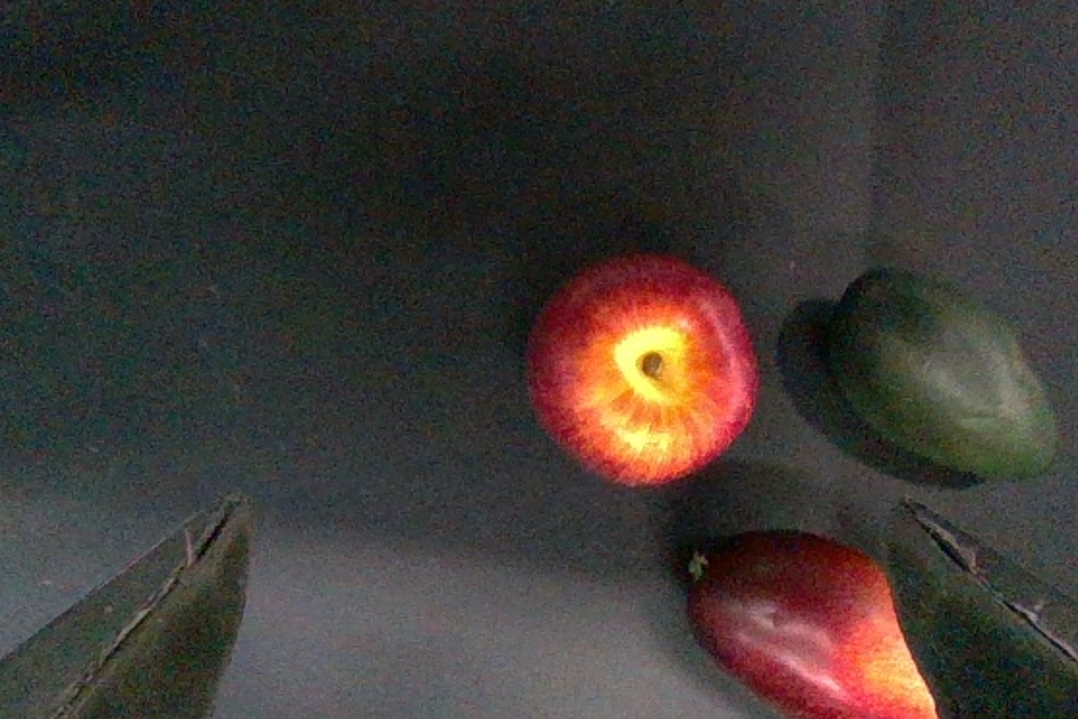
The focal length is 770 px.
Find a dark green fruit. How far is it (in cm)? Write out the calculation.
Location: (941, 372)
Edge pixels: (898, 447), (994, 313)
Apparent span = √((994 - 898)² + (447 - 313)²) = 165 px
Real span ≈ 6.1 cm
Depth = focal length · real span / apparent span = 770 · 6.1 / 165 = 28.5 cm
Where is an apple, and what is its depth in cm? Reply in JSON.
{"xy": [642, 370], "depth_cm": 25.7}
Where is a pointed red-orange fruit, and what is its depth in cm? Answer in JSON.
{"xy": [812, 648], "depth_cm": 24.7}
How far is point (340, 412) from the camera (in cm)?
30.4
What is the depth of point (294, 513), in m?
0.296
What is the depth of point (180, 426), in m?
0.299
